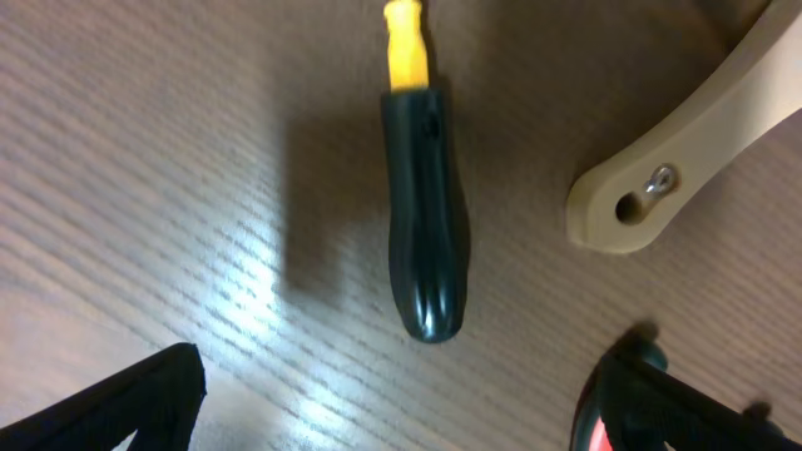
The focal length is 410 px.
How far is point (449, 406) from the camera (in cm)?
15.0
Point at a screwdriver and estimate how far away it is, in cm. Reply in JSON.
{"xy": [427, 252], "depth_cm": 11.8}
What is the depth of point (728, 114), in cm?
11.4
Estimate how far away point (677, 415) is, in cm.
6.9
